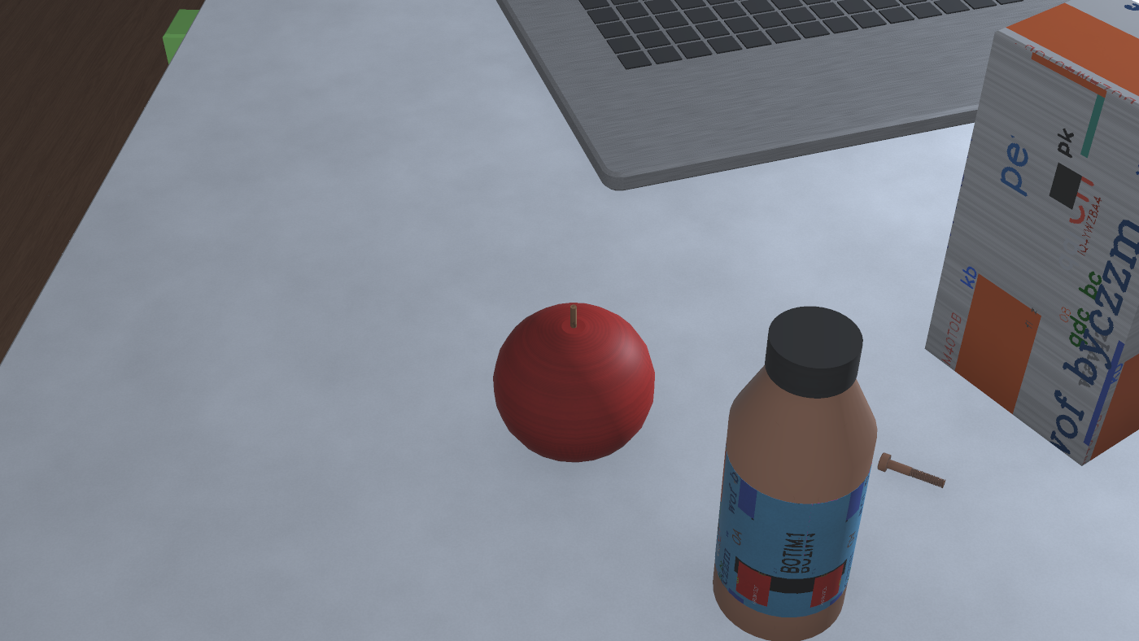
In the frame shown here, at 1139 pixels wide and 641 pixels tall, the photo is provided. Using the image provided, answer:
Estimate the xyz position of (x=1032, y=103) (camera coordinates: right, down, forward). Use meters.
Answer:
(0.174, -0.082, 0.506)

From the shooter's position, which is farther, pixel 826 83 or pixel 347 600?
pixel 826 83

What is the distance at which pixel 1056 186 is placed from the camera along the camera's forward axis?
1.681 feet

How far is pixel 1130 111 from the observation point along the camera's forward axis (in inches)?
18.55

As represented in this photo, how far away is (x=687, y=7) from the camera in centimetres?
83.6

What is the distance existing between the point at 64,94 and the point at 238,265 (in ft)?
6.339

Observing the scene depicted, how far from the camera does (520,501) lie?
0.548 meters

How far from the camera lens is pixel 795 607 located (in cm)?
48.1

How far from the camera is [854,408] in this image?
1.433ft

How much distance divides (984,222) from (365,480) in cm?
27.6

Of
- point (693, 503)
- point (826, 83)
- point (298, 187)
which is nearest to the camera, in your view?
point (693, 503)

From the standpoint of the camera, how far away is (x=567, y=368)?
1.721 feet

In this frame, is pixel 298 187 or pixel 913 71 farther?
pixel 913 71

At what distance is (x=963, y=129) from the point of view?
0.752 meters

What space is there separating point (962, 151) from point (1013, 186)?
0.213 metres

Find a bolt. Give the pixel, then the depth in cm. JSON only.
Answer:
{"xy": [907, 470], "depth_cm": 55.2}

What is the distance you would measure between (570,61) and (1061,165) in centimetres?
35.1

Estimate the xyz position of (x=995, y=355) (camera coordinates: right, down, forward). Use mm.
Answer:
(182, 15, 576)
